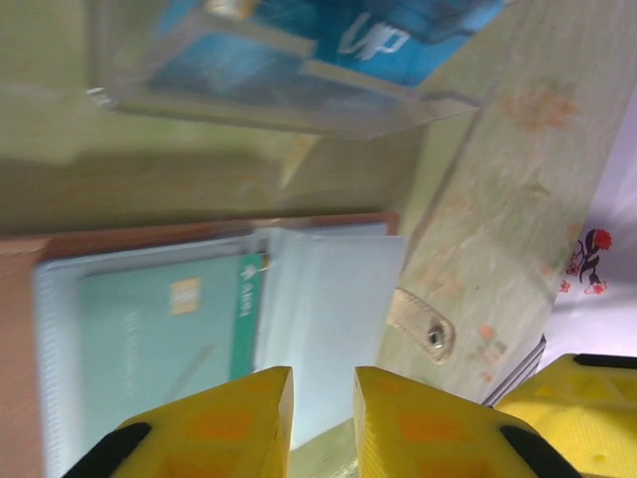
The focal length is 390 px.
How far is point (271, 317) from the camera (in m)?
0.142
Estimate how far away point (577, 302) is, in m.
0.618
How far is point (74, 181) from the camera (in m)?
0.094
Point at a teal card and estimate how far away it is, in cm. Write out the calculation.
Position in the image: (166, 333)
Edges: (82, 362), (254, 337)
Size in pixels = sqrt((254 - 82)^2 + (362 - 337)^2) = 174 px
Physical size: about 5.4 cm
Depth = focal length * physical size / size in pixels = 390 * 5.4 / 174 = 12.1 cm
